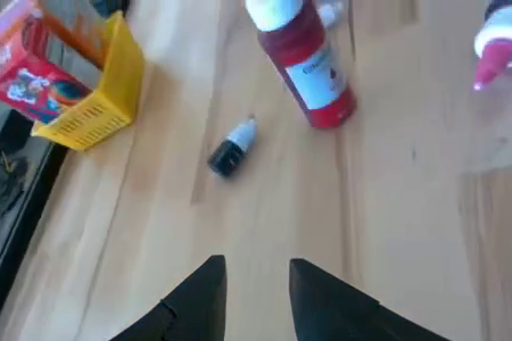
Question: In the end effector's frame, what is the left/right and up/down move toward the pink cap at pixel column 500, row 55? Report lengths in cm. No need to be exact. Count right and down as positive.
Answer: (+12, -6)

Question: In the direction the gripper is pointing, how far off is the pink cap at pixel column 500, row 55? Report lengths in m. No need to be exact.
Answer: 0.10

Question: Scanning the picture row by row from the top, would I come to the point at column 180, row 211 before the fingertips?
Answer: yes

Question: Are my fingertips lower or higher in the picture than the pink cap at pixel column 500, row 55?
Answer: lower

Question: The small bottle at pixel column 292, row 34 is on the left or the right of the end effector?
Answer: right

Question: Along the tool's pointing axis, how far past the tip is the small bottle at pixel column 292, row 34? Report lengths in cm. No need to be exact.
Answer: 12

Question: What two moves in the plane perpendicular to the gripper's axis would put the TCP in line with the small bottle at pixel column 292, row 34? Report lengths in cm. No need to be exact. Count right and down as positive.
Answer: (+3, -8)

